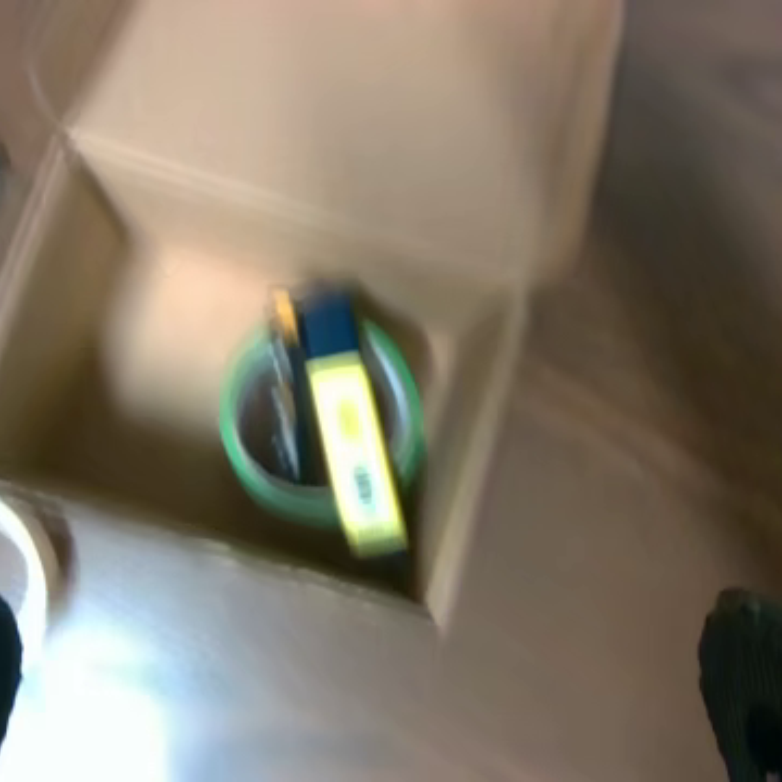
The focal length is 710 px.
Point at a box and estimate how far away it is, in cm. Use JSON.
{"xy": [350, 140], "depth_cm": 28.2}
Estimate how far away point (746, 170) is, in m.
0.406
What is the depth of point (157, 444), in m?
0.355
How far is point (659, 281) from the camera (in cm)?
39.3
